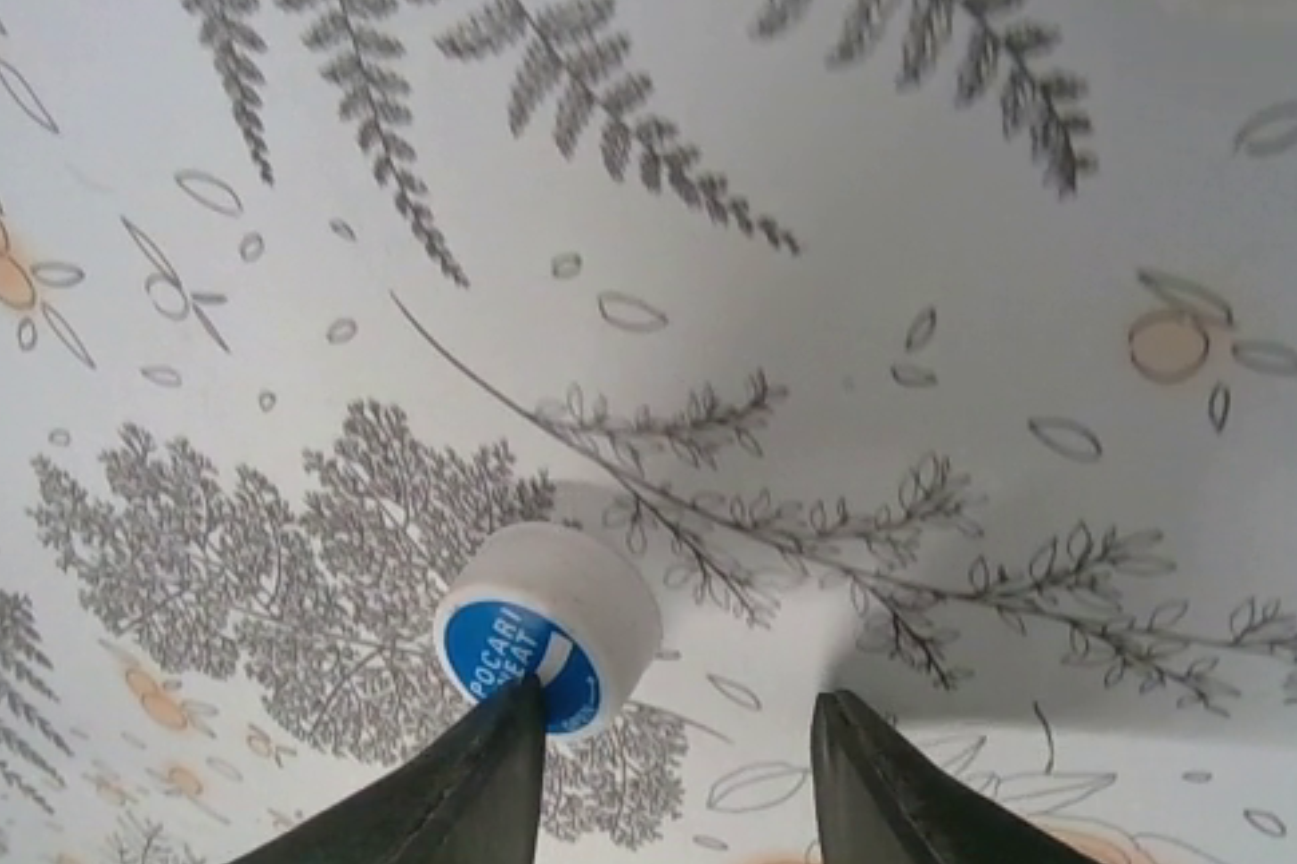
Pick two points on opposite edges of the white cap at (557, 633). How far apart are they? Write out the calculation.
Actual span ≈ 2.9 cm
Endpoints: (460, 575), (637, 681)
Apparent span = sqrt((637 - 460)^2 + (681 - 575)^2) = 206 px
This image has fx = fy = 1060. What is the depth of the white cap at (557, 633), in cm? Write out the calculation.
Distance = focal length * actual span / apparent span = 1060 * 2.9 / 206 = 14.9 cm
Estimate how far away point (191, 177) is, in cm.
13.6
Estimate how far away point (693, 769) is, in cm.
17.0
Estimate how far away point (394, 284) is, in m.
0.13
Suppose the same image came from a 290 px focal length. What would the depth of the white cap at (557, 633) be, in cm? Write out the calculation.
Distance = focal length * actual span / apparent span = 290 * 2.9 / 206 = 4.1 cm
